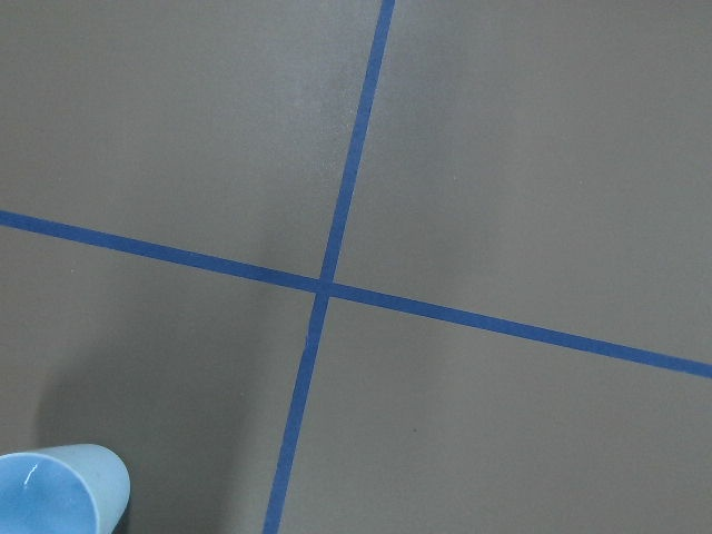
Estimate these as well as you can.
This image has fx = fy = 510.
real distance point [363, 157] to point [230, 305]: 147 mm
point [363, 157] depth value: 388 mm
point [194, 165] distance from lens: 372 mm
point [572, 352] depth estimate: 384 mm
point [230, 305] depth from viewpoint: 360 mm
